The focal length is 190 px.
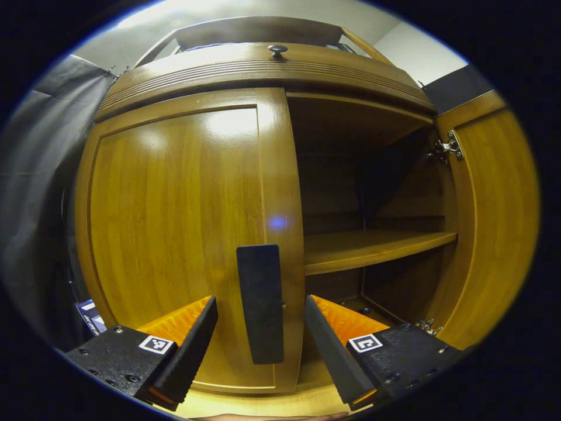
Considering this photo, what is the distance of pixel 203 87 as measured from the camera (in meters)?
0.150

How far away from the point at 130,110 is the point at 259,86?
0.163m

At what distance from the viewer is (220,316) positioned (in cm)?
14.5

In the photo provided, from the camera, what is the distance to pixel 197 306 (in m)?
0.112

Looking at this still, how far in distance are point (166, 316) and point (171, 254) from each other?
0.069 meters

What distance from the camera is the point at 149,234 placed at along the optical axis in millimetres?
140

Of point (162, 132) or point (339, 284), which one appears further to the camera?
point (339, 284)

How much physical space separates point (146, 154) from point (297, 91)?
0.180 meters

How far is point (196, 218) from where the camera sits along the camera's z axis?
0.147 meters

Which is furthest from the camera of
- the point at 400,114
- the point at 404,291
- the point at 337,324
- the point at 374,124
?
the point at 404,291

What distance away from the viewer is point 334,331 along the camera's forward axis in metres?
0.081

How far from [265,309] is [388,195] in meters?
0.386

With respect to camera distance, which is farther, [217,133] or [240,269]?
[217,133]

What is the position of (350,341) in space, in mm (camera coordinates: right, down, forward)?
(36, 70, 63)

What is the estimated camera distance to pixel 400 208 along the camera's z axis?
334 millimetres

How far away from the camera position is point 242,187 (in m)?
0.154

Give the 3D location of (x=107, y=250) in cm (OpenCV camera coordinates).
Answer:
(-18.2, 4.8, 13.1)

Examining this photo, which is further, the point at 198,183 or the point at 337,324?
the point at 198,183

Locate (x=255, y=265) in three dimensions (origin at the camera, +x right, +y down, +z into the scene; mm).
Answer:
(-16, 40, 116)

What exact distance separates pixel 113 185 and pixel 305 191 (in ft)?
1.415

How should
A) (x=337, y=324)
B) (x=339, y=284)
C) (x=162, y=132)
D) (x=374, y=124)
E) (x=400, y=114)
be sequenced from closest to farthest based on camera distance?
(x=337, y=324)
(x=162, y=132)
(x=400, y=114)
(x=374, y=124)
(x=339, y=284)

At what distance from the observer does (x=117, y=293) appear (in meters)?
0.128

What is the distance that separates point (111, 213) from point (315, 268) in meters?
0.217
